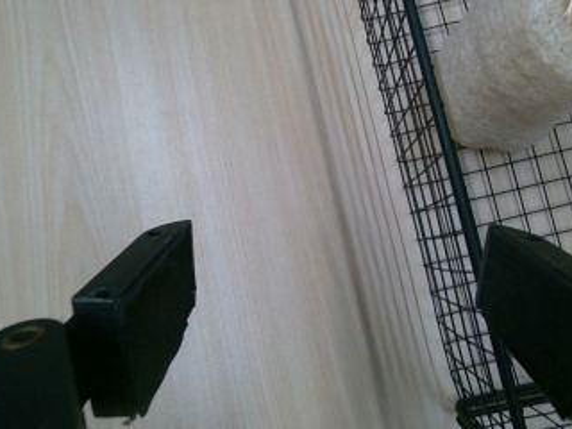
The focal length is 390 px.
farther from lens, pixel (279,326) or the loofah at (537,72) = pixel (279,326)
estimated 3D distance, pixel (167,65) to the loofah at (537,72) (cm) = 17.6
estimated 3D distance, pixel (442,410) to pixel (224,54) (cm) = 21.4
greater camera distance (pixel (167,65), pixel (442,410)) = pixel (167,65)
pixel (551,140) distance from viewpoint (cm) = 19.1
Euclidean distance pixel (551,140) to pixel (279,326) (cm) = 16.6
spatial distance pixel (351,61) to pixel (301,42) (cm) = 2.9
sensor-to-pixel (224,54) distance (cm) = 21.1
